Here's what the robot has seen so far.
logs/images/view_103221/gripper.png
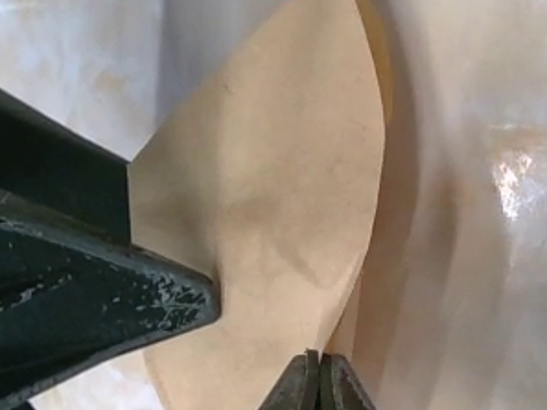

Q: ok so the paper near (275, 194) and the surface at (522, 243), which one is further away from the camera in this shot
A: The paper near (275, 194)
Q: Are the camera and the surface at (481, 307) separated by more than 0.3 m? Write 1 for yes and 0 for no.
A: 0
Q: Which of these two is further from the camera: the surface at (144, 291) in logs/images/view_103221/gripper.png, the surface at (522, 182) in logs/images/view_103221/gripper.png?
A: The surface at (144, 291) in logs/images/view_103221/gripper.png
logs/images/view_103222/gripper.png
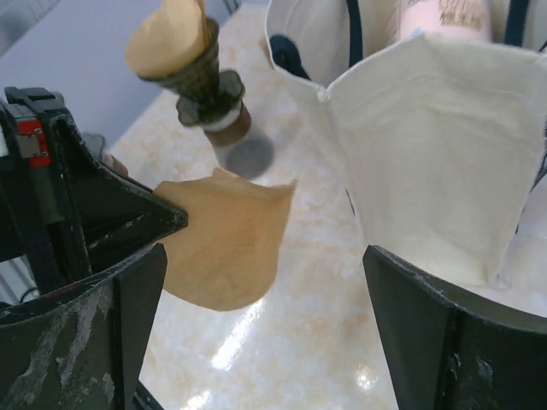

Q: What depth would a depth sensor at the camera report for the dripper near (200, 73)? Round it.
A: Around 0.36 m
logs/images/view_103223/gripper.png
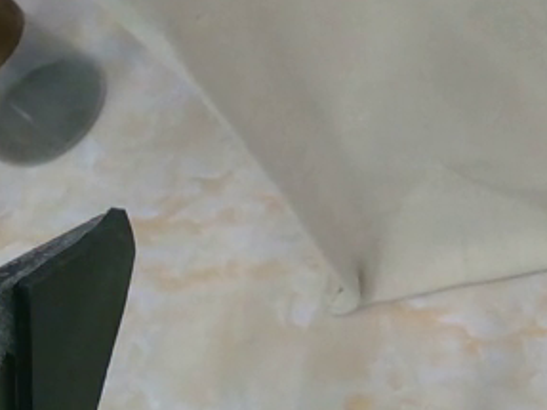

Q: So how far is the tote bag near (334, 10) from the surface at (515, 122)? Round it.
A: Around 0.08 m
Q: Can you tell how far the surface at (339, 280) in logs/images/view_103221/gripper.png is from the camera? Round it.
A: Around 0.15 m
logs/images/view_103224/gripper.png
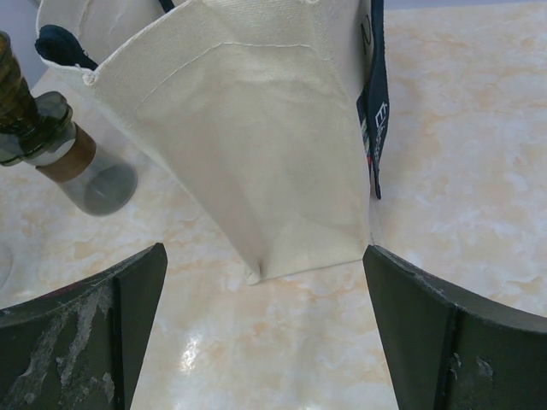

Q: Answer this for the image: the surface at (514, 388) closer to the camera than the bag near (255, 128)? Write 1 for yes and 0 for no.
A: 1
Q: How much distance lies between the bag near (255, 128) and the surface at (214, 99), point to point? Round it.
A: Around 0.04 m
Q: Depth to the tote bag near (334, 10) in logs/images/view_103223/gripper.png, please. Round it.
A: Around 0.25 m
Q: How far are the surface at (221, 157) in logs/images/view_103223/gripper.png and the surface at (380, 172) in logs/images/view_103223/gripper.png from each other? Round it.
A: Around 0.14 m
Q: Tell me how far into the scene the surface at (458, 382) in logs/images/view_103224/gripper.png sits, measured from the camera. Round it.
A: Around 0.08 m
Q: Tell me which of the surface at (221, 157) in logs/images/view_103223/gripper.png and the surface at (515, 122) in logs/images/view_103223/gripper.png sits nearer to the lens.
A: The surface at (515, 122) in logs/images/view_103223/gripper.png
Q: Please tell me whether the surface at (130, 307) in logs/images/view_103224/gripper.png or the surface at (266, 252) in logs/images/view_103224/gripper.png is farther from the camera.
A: The surface at (266, 252) in logs/images/view_103224/gripper.png
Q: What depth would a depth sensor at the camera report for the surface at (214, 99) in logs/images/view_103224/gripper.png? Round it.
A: Around 0.20 m
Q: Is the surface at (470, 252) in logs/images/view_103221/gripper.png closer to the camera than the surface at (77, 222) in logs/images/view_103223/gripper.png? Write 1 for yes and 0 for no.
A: 1
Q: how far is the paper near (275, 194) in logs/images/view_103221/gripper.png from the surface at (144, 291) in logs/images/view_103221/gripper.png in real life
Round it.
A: Around 0.04 m
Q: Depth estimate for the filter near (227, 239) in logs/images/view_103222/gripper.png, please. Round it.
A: Around 0.23 m
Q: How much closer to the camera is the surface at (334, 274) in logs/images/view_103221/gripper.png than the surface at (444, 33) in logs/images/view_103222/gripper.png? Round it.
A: 0.17 m
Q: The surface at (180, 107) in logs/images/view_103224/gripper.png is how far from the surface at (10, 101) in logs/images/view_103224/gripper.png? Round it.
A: Around 0.22 m
